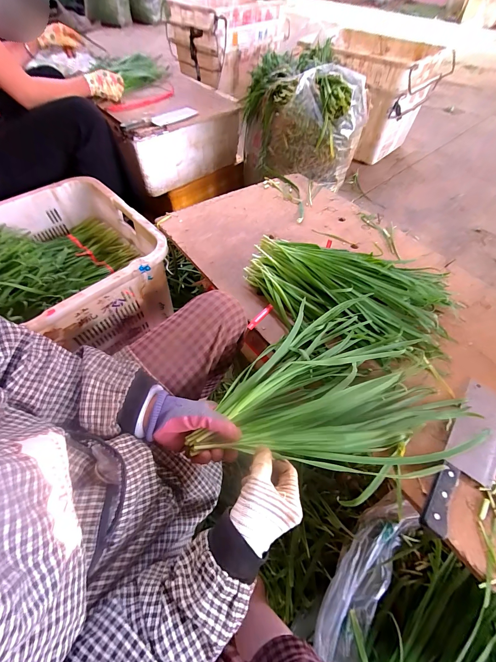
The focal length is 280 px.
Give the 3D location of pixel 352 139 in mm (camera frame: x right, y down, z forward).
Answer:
(339, -621, 905)

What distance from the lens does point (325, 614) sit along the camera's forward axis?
42.9cm

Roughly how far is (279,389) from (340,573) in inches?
12.39

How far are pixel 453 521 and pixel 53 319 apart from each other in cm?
76.6

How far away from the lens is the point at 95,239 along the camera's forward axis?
2.971ft

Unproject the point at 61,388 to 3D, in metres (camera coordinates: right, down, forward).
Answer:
(-0.230, 0.071, 0.344)

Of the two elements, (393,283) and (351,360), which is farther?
(393,283)

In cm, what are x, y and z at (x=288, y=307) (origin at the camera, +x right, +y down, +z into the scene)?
(8.0, -4.6, 54.9)

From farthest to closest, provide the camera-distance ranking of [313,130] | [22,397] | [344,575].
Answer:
1. [313,130]
2. [344,575]
3. [22,397]

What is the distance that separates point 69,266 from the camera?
79.2 centimetres

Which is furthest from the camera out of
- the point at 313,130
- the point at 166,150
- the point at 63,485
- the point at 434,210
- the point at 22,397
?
the point at 434,210

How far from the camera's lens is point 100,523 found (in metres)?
0.29

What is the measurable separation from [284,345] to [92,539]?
0.35 meters

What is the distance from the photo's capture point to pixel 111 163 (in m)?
0.96

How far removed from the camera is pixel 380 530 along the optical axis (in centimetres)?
46.4

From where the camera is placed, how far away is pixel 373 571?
444mm

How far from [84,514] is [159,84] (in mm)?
1456

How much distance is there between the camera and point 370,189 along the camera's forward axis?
1471 mm

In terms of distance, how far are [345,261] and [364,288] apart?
0.06 metres

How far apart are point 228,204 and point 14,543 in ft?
2.53

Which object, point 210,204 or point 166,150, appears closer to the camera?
point 210,204

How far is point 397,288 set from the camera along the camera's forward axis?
54.8 centimetres

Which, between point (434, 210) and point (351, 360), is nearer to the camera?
point (351, 360)
